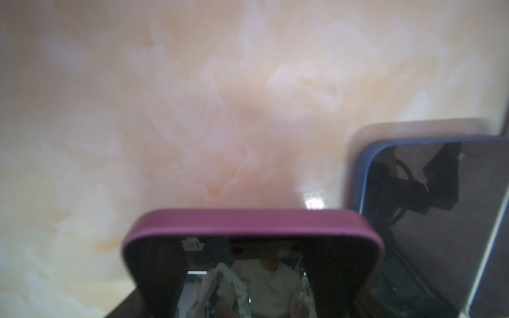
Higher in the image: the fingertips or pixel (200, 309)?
the fingertips
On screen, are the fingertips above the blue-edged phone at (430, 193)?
no
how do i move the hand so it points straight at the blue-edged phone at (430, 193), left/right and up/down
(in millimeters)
79 millimeters right, 40 millimeters up
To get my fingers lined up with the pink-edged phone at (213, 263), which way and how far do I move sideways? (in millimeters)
13 millimeters left
